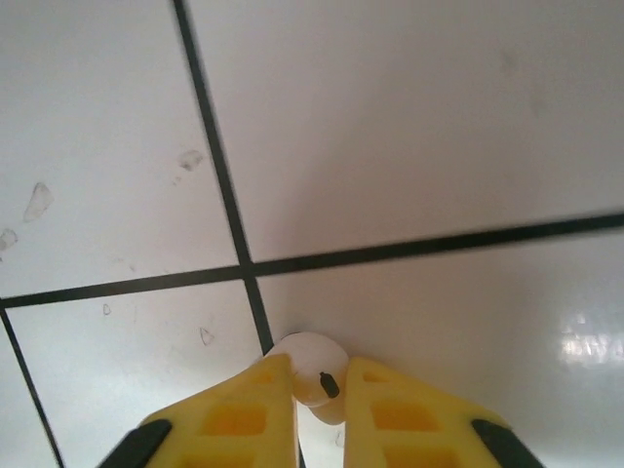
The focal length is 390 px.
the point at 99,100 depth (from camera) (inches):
3.9
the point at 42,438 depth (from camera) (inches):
5.6
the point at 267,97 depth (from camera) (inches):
3.4
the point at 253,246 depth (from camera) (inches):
3.8
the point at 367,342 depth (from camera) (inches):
3.6
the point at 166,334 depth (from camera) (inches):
4.4
